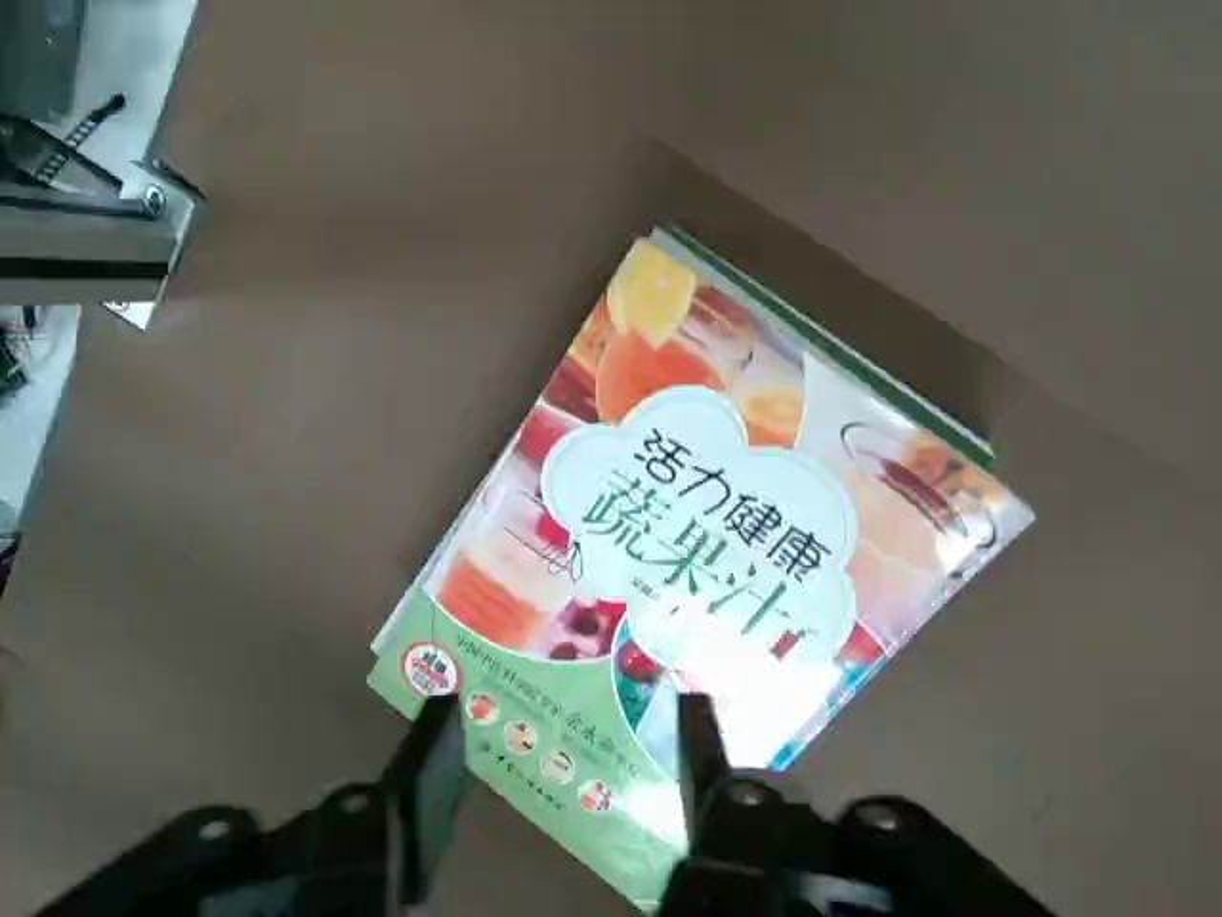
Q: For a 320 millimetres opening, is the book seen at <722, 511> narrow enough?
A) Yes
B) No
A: A
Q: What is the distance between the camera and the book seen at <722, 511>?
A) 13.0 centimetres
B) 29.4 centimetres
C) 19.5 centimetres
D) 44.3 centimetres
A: B
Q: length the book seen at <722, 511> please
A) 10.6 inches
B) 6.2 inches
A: A
